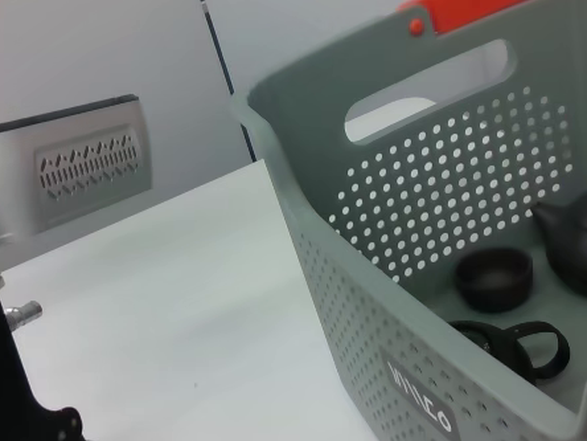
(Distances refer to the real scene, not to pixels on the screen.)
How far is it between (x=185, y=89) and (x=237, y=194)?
21.9 centimetres

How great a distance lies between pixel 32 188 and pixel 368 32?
0.710ft

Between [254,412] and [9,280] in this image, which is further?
[9,280]

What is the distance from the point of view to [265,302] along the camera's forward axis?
1.929 feet

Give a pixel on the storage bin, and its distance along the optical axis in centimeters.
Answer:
(430, 372), 29.5 centimeters

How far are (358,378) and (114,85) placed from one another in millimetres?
585

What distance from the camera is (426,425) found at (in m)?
0.33

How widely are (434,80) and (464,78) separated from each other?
3.5 cm

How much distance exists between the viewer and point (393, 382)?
1.131 ft

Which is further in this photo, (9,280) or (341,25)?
(341,25)

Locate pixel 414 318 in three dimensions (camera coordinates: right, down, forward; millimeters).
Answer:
(42, 34, 276)

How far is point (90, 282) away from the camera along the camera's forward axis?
2.264 feet

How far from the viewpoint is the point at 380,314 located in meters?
0.32

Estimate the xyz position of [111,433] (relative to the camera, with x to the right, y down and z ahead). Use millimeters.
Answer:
(-117, 137, 508)

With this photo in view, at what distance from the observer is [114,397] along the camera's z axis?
1.770 feet

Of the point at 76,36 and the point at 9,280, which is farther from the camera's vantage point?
the point at 76,36

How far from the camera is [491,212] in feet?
1.72

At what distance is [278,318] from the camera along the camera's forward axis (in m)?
0.57
